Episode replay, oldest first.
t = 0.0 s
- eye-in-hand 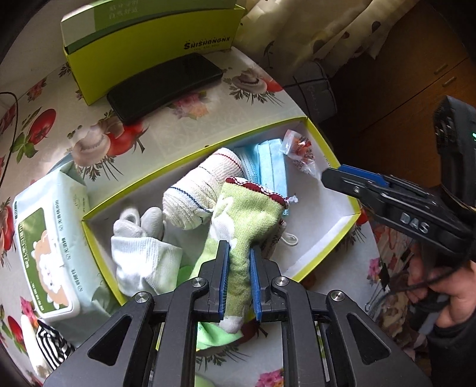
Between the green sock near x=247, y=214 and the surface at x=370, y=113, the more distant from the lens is the surface at x=370, y=113.
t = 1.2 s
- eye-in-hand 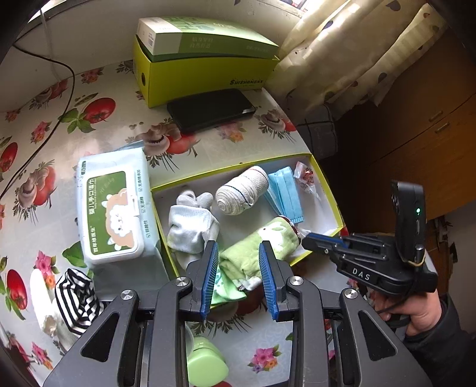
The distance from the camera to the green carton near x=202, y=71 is 252 millimeters.
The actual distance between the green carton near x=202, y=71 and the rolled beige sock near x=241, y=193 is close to 224 millimeters.
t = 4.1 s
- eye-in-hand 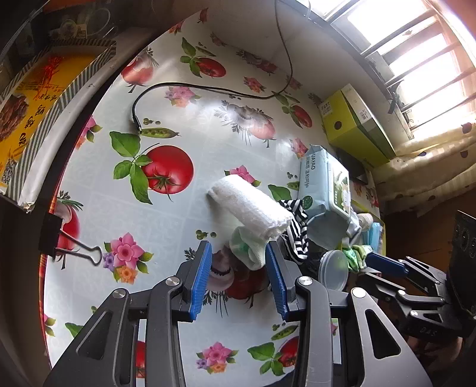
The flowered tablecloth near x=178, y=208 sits 214 millimeters from the camera.
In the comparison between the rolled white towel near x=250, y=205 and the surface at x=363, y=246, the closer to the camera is the rolled white towel near x=250, y=205.
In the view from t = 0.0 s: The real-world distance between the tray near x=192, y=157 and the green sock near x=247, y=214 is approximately 79 millimeters.
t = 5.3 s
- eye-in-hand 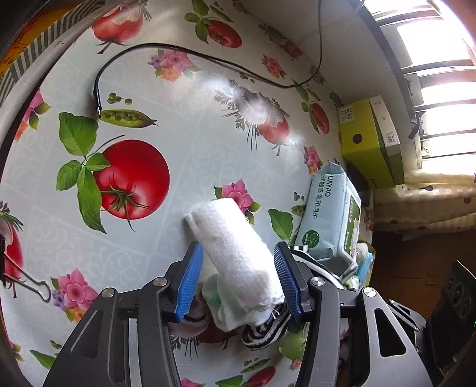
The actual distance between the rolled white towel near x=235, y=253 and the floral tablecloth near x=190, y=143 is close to 108 millimeters.
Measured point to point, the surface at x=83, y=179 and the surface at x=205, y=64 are 184 millimeters apart.
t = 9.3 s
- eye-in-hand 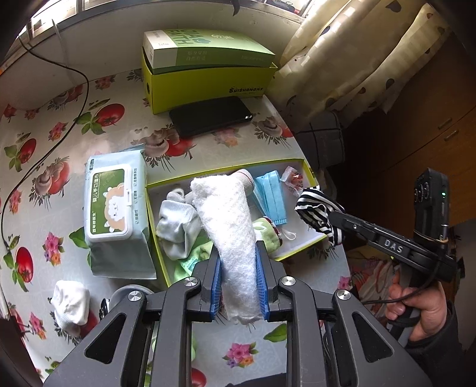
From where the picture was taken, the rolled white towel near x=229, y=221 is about 106 millimeters away.
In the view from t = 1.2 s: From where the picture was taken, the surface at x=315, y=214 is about 313 millimeters away.
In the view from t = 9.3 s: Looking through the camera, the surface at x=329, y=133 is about 652 millimeters away.
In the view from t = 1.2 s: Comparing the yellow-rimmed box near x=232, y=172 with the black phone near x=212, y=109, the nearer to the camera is the yellow-rimmed box.
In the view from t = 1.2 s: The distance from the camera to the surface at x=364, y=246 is 187 millimeters.
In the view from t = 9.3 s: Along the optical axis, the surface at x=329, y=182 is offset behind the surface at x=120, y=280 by 620 millimeters.
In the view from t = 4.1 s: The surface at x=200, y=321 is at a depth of 186 millimeters.
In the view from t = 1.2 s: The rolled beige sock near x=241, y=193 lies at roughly 218 millimeters from the camera.
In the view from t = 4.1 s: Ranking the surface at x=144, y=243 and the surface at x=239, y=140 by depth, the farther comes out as the surface at x=239, y=140.
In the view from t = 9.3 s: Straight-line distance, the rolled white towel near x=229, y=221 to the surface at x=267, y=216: 183 millimeters.
